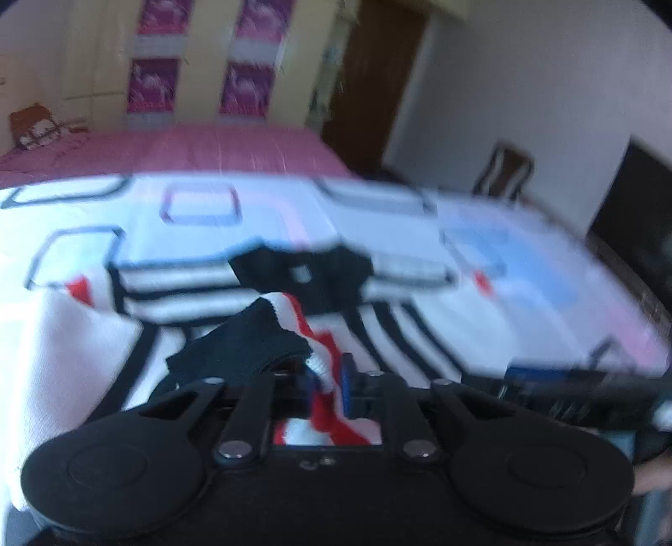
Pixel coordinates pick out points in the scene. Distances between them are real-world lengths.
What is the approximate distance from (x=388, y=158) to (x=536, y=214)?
2771mm

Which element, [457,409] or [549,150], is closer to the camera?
[457,409]

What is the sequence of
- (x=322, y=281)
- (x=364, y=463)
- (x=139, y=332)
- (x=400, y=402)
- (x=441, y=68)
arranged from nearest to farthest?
(x=364, y=463) < (x=400, y=402) < (x=139, y=332) < (x=322, y=281) < (x=441, y=68)

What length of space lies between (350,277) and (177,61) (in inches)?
88.56

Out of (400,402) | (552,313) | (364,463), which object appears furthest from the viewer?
(552,313)

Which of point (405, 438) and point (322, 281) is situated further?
point (322, 281)

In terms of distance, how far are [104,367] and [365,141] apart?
328.6 cm

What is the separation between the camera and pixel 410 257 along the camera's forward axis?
1.217 ft

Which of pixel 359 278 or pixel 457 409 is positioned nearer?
pixel 457 409

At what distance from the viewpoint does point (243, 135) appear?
144.3 centimetres

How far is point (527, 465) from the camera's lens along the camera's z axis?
0.046 meters

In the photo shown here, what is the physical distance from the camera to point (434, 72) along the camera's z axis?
8.037 feet

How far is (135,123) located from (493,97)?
274.9 centimetres

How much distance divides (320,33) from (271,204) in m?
2.264

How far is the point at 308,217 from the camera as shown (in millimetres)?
386

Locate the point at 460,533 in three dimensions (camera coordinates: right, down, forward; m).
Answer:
(0.021, 0.041, 0.035)

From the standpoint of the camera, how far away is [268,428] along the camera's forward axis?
0.068m

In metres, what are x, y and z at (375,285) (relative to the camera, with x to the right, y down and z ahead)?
(0.044, 0.001, 0.298)

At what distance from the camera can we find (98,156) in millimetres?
1044

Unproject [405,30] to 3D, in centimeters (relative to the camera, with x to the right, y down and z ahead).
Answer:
(74.8, -251.5, 225.8)

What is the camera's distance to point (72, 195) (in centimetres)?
30.3

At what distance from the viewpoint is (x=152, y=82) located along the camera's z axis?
1.564m

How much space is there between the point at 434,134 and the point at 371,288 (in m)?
2.892
